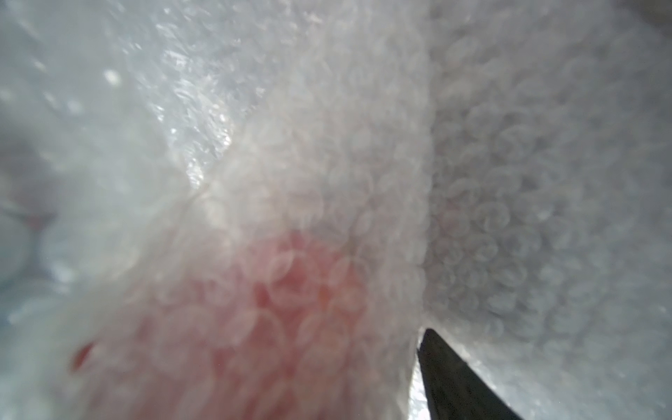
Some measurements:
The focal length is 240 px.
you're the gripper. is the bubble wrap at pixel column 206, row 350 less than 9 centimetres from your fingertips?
yes

